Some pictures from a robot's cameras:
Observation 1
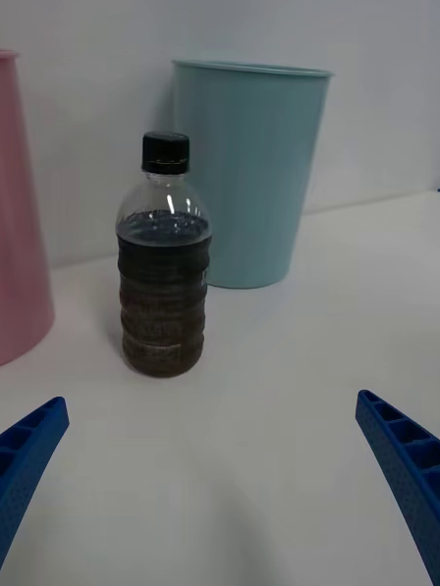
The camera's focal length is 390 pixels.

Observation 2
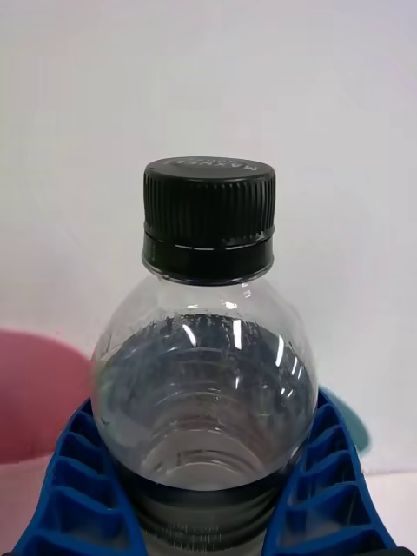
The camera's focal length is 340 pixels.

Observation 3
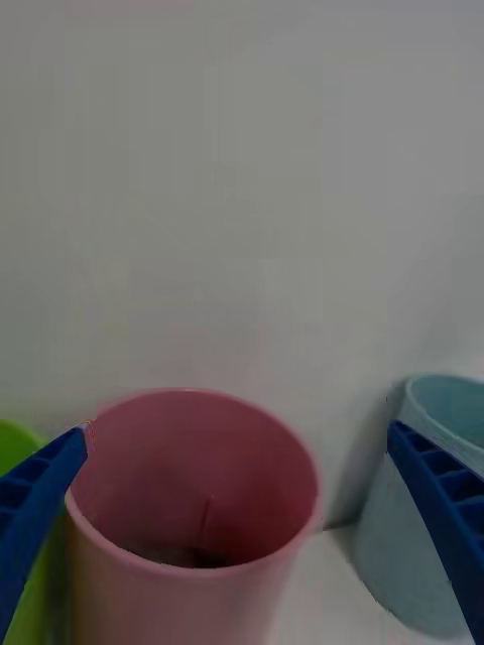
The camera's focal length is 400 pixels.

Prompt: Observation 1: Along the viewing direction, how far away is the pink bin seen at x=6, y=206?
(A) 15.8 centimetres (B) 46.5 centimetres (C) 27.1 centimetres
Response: (C)

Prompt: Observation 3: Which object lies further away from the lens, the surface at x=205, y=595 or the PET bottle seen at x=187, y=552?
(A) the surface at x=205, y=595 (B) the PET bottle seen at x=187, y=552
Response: (B)

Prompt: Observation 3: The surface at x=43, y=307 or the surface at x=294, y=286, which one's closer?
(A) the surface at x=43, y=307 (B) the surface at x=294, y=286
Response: (A)

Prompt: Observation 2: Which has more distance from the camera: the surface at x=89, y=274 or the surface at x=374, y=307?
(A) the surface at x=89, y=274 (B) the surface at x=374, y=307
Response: (B)

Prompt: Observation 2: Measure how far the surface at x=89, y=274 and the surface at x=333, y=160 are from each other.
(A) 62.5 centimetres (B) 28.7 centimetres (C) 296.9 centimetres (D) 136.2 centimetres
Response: (B)

